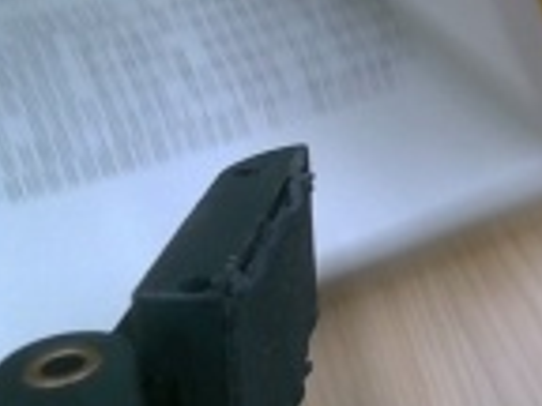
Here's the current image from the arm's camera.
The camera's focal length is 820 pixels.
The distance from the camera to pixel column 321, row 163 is 176mm.
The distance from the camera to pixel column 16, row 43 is 190mm.
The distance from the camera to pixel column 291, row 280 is 87mm.
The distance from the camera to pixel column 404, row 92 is 188mm.
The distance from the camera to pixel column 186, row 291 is 73mm.
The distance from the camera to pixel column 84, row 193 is 169mm.
